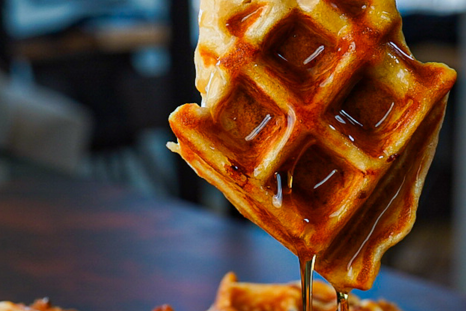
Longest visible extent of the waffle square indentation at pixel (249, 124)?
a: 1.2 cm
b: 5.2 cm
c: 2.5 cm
c

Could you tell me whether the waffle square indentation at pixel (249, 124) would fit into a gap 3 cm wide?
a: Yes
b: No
a

